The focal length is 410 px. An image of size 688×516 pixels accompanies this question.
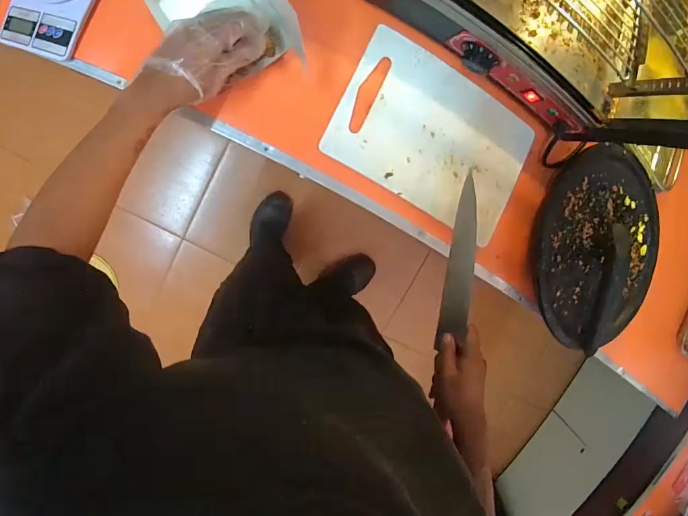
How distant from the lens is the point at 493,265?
0.637 meters

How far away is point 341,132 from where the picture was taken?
1.763 ft

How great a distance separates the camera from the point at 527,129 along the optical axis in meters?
0.590

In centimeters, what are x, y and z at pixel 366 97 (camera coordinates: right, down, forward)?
(3.8, -21.5, 53.4)

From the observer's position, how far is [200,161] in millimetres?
1304

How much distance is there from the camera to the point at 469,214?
547 millimetres

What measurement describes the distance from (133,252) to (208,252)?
275 mm

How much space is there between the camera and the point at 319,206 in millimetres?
1389

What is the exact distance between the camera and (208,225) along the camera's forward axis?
4.453 ft

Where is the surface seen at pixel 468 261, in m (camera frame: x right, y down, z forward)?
(0.171, 0.006, 0.548)

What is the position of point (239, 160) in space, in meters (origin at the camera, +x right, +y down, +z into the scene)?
(-0.344, -0.327, 1.328)

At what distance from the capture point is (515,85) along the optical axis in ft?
1.698

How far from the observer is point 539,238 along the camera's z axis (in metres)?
0.614

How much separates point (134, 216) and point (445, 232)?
112.0 centimetres
